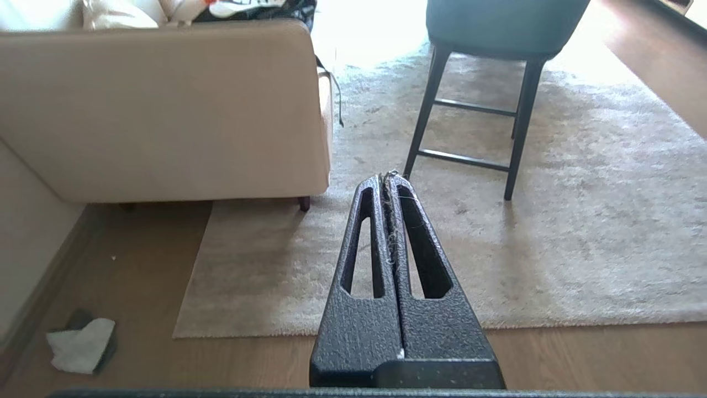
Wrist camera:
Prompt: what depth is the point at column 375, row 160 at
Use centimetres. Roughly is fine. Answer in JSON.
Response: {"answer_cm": 140}

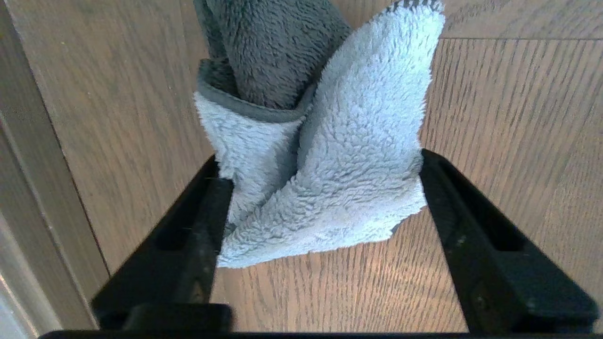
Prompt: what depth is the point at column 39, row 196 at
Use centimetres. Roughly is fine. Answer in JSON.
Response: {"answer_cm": 22}

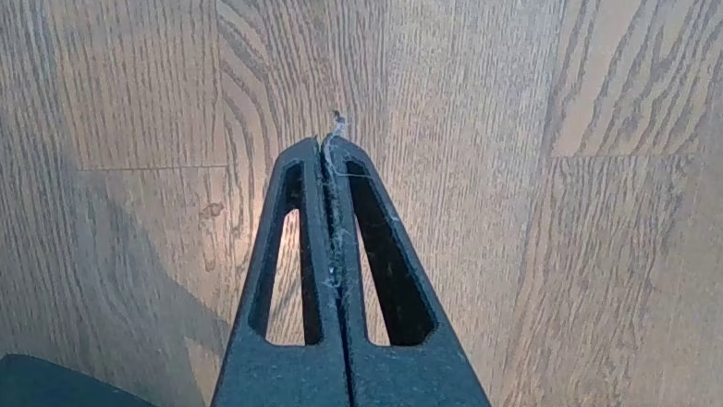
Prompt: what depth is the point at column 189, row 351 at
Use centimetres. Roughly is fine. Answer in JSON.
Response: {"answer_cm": 54}

